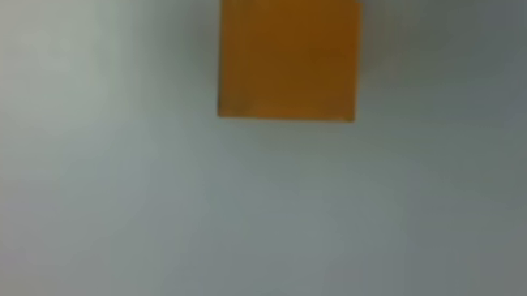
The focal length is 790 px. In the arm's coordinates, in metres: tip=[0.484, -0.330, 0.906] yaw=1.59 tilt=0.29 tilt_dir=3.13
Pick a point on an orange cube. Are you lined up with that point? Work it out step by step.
Orange cube: at (290, 47)
Spot straight below the gripper: (248, 131)
Gap right in the image ≈ 0.011 m
Gap up in the image ≈ 0.025 m
Image right, in the arm's axes = (cos(yaw), sin(yaw)) = (cos(1.59), sin(1.59)) = (-0.019, 1.000)
Image up, in the arm's axes = (-sin(yaw), cos(yaw)) = (-1.000, -0.019)
Move = gap right × image right + gap up × image up = 0.011 × (-0.019, 1.000) + 0.025 × (-1.000, -0.019) = (-0.025, 0.011) m
New position = tip + move = (0.484, -0.330) + (-0.025, 0.011) = (0.459, -0.319) m
Length of the move = √((-0.025)² + 0.011²) = 0.027 m
Lined up (within 0.02 m)? 0.027 ≥ 0.02, so no
